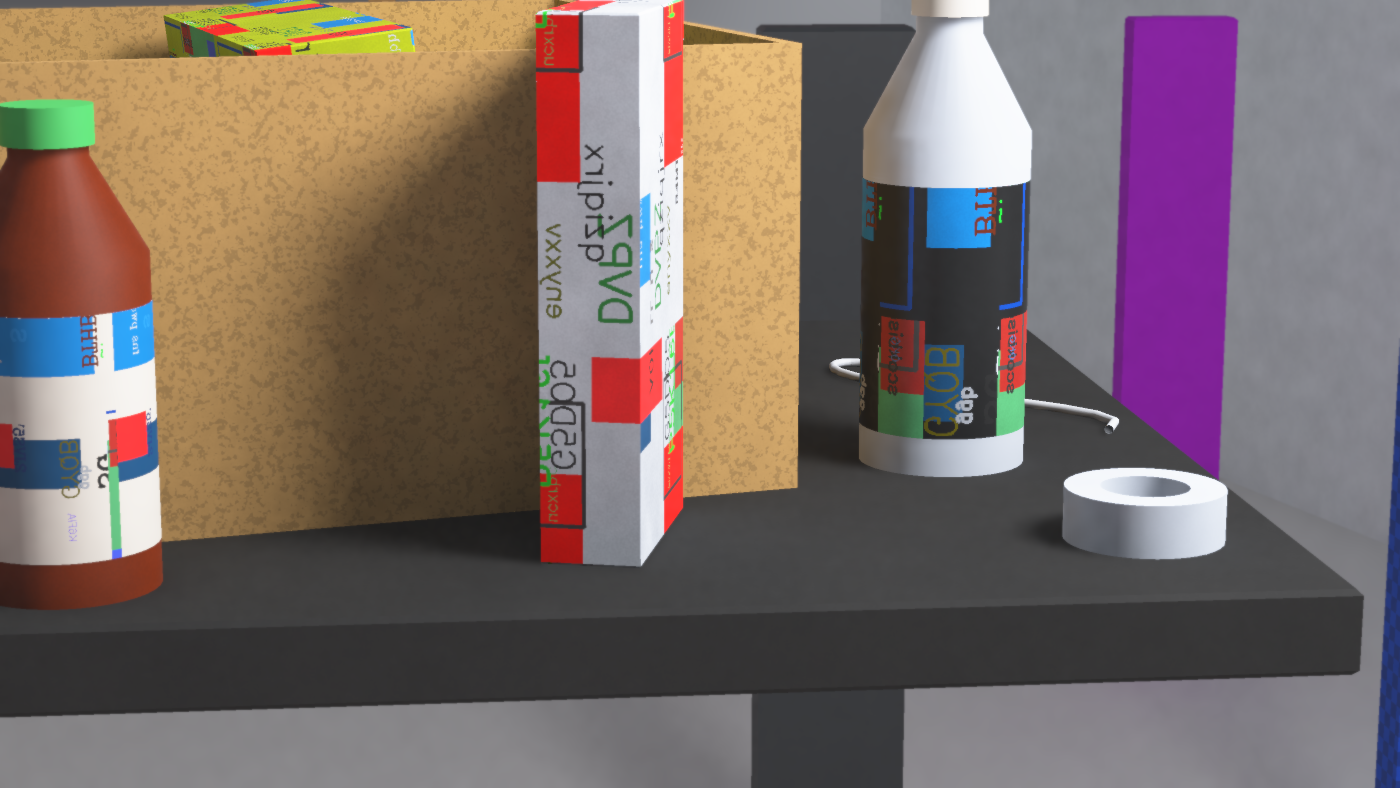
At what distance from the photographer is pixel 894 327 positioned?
1050 millimetres

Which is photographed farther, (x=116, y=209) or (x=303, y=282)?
(x=303, y=282)

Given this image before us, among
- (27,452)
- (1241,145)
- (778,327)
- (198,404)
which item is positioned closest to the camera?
(27,452)

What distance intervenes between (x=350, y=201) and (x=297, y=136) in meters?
0.03

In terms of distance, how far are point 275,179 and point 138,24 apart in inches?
11.65

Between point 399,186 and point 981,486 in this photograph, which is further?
point 981,486

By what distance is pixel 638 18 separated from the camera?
883mm

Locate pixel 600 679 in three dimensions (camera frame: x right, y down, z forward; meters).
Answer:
(-0.032, 0.093, 0.875)

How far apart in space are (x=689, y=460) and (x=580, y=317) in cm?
12.8

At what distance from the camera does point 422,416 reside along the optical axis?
0.98 metres

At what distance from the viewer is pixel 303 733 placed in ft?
11.24

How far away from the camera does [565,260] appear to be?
2.965ft

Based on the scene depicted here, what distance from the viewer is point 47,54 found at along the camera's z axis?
3.922 ft

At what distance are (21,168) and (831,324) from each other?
0.60 m

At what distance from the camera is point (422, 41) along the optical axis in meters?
1.25

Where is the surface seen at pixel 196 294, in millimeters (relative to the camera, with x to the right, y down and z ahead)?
(-176, -35, 942)

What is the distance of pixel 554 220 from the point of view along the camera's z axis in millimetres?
902
